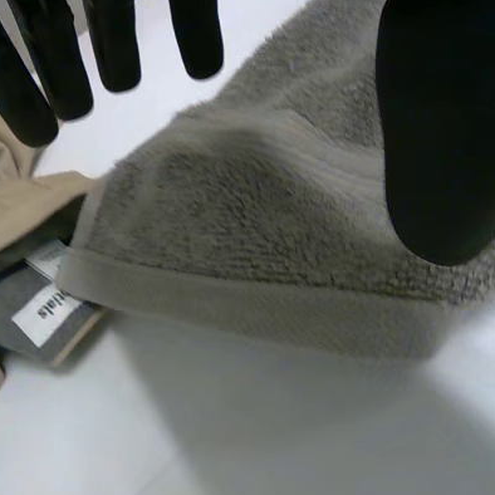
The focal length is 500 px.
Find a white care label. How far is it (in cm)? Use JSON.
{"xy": [45, 313], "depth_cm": 20.7}
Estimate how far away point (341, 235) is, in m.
0.155
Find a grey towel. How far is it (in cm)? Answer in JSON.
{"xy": [243, 223], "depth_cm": 17.2}
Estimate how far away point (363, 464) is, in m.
0.147
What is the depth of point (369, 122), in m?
0.193
